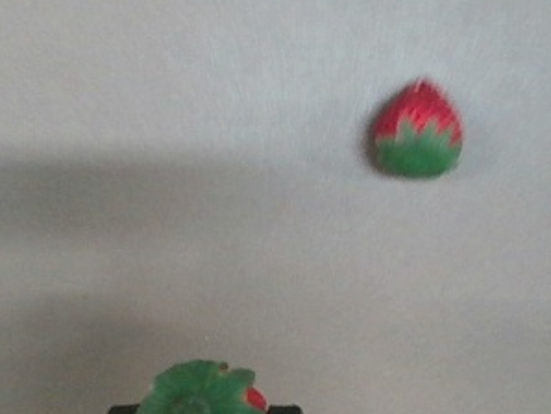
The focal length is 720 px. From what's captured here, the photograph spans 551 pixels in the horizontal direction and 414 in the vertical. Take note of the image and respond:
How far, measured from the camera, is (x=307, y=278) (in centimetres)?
27.5

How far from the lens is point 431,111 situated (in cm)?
24.8

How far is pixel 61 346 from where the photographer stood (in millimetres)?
273

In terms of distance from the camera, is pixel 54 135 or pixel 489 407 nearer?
pixel 54 135

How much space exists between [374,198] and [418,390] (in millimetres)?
78

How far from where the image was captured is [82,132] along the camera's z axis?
0.264m

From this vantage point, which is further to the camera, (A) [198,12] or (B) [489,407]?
(B) [489,407]

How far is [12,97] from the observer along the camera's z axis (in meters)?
0.261

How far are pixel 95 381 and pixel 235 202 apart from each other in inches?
3.46

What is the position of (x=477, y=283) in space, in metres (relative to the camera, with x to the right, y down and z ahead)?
(0.078, 0.029, 0.279)

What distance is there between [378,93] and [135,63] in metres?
0.091

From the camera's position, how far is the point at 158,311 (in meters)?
0.273

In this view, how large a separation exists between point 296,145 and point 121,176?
0.067m

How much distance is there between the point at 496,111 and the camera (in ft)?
0.893

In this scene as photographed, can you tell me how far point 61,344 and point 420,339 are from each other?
13.8 cm

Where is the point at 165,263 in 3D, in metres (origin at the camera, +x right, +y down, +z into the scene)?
(-0.042, 0.021, 0.271)

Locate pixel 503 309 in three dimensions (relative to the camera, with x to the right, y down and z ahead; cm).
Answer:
(8.8, 4.0, 28.1)

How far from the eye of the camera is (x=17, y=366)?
0.894 ft

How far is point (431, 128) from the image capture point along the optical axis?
0.806ft

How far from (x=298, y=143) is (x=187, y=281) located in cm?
6.7
